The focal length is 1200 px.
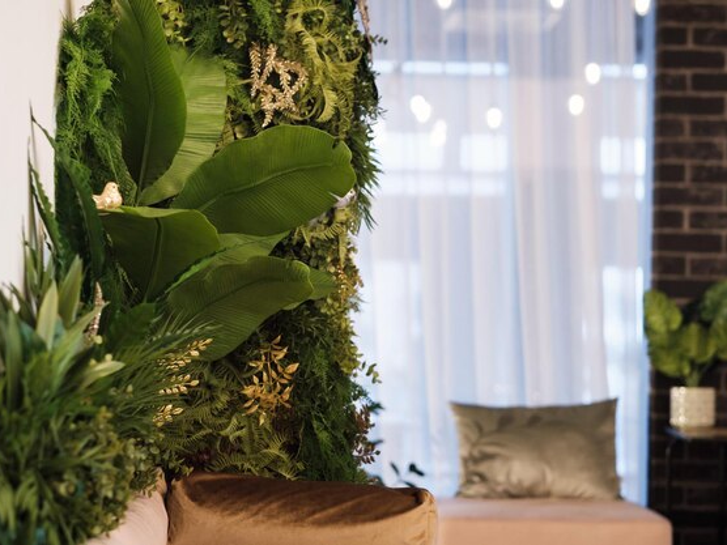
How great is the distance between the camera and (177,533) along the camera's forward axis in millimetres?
3032

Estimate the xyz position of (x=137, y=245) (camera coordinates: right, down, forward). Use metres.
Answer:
(-0.55, -0.07, 2.97)

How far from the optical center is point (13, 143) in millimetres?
2268

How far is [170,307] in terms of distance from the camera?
3239 mm

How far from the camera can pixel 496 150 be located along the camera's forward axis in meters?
5.84

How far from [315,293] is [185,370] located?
1.55ft

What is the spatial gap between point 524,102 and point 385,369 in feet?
4.77

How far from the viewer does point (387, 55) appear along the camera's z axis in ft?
18.9

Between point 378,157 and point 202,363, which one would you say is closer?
point 202,363

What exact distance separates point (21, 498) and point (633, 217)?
4368mm

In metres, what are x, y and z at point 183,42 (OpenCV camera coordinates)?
(-0.53, -0.68, 3.57)

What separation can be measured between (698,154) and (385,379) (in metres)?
1.87

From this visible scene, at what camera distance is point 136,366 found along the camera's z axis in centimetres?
232

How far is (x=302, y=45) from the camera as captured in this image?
147 inches

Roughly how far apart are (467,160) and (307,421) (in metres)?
2.41

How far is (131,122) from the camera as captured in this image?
10.4 ft

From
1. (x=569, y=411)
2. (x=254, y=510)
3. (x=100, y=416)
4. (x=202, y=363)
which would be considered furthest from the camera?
(x=569, y=411)

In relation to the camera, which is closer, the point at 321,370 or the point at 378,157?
the point at 321,370

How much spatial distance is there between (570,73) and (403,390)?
1729mm

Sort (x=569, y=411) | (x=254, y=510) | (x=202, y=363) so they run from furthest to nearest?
(x=569, y=411), (x=202, y=363), (x=254, y=510)

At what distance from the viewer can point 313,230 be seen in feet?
12.2

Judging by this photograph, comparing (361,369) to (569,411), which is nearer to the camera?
(361,369)

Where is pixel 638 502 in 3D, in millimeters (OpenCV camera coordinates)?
(1338, 1119, 5848)
